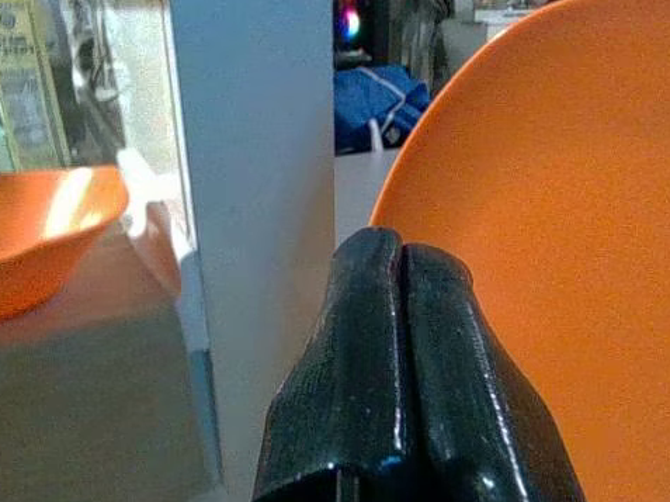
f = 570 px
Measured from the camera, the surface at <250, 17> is 25.1 centimetres away.
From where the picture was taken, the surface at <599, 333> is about 17.0 centimetres away.
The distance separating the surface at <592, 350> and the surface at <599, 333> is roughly 0.5 centimetres.
